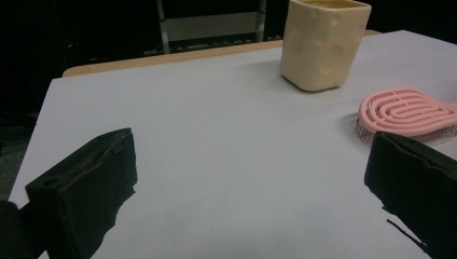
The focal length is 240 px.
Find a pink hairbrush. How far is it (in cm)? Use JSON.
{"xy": [399, 110], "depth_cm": 25.0}
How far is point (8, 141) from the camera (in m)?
1.237
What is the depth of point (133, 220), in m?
0.179
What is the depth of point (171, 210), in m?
0.186
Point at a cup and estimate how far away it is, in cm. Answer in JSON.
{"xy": [326, 23], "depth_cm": 27.5}
